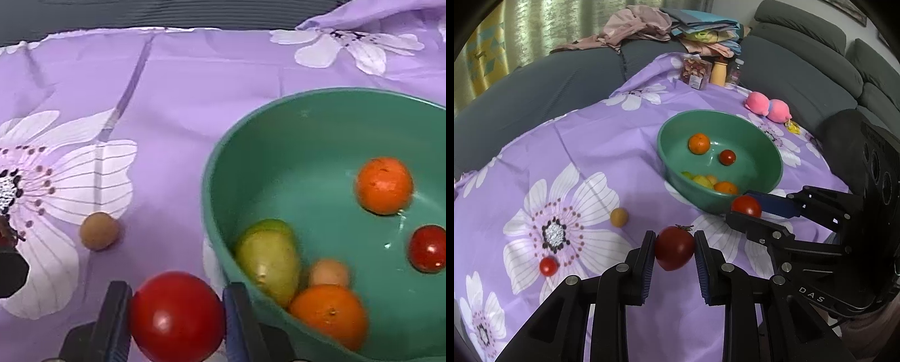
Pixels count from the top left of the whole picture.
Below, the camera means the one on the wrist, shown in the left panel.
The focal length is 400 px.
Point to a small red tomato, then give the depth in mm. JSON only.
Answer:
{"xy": [430, 248], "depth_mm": 227}

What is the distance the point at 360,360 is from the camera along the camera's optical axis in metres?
0.128

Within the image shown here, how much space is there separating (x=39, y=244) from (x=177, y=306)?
0.206 meters

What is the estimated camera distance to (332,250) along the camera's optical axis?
0.256 metres

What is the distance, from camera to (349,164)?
0.295 metres

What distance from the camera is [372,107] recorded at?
272 millimetres

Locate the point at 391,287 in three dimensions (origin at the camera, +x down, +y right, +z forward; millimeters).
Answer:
(66, 108, 233)

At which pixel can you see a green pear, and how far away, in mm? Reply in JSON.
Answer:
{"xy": [269, 261], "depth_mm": 197}

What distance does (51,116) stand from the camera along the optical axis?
0.376m

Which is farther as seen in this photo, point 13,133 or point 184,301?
point 13,133

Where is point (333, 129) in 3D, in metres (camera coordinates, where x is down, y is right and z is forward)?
(-0.037, 0.080, 0.282)

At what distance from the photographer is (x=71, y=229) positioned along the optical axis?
10.87 inches

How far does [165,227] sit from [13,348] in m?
0.125

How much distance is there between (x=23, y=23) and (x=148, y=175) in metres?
0.523

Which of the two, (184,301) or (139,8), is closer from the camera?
(184,301)

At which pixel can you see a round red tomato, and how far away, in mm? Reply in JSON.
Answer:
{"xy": [177, 320], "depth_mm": 102}

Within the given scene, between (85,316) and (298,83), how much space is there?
31.8 cm

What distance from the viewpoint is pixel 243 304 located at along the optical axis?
0.105 m

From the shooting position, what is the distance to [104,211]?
27.9 centimetres
